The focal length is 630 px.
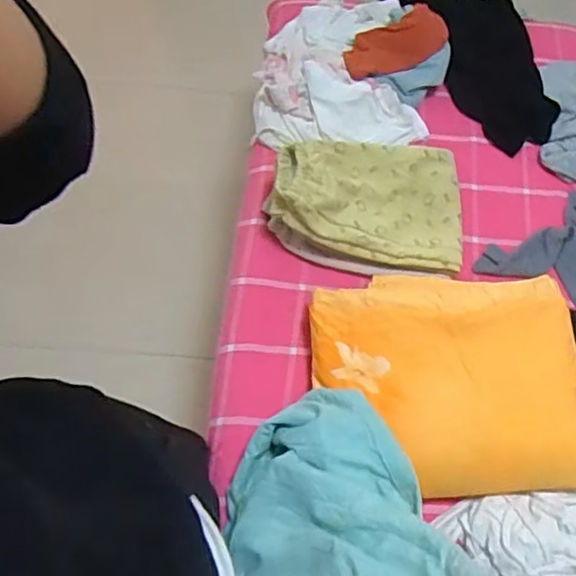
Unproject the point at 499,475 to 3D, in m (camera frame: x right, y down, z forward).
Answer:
(0.282, 0.244, 0.810)

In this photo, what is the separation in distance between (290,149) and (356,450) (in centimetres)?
44.5

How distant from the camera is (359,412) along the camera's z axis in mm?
785

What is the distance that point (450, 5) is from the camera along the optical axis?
1.181m

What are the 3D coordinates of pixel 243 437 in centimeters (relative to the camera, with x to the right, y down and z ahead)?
(-5.2, 19.8, 88.0)

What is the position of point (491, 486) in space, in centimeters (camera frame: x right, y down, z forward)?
(27.4, 26.0, 81.7)

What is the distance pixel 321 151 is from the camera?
94.0 centimetres

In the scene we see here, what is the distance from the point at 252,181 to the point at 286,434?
1.487 feet

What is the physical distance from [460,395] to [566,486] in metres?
0.181

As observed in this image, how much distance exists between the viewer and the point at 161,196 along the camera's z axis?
178.6 cm

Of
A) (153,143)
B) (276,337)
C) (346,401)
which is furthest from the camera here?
(153,143)

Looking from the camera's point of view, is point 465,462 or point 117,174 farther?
point 117,174

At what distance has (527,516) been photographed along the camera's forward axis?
799 millimetres

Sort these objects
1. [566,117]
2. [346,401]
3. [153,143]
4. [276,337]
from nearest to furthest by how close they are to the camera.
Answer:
[346,401], [276,337], [566,117], [153,143]

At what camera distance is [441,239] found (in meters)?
0.973

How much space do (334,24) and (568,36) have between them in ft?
1.547

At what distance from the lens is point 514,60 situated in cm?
110.7

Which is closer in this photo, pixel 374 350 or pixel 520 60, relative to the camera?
pixel 374 350

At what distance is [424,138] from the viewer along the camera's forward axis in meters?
1.106

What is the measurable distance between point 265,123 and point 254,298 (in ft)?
1.024

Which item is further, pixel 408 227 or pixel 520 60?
pixel 520 60

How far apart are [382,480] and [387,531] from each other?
81 millimetres

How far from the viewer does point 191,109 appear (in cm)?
173.5
